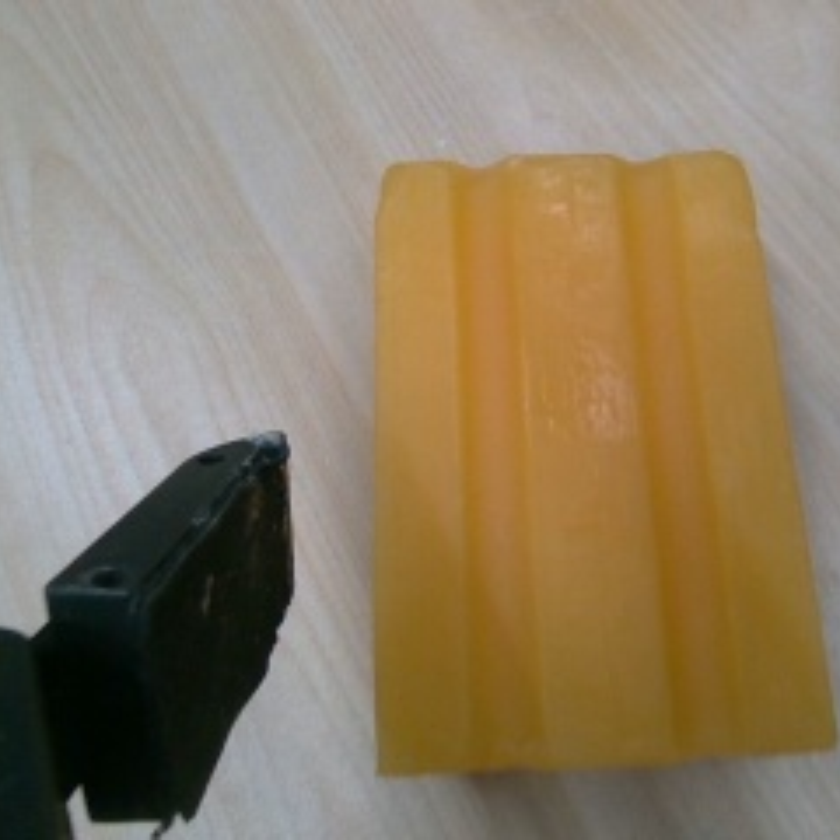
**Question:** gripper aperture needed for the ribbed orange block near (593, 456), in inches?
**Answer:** 2.8

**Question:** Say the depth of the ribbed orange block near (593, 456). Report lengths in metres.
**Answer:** 0.128

